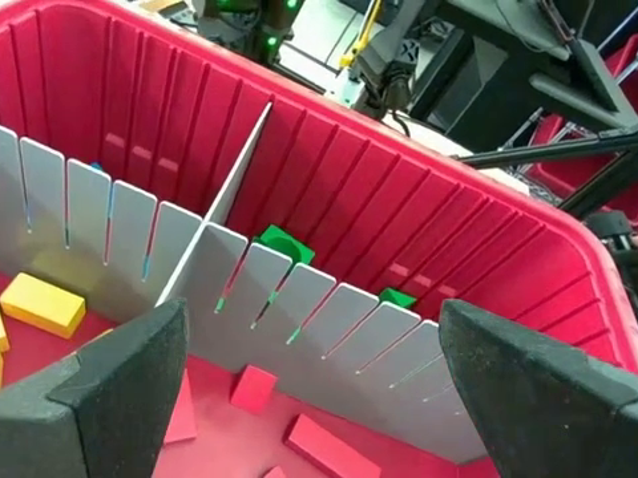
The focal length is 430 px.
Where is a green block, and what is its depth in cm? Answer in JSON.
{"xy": [274, 233], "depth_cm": 48.9}
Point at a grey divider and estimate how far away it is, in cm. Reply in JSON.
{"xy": [217, 206], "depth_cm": 30.1}
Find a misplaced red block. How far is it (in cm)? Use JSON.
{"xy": [182, 424], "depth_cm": 36.5}
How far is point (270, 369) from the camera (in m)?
0.398
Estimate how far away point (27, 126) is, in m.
0.395
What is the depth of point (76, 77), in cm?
41.4
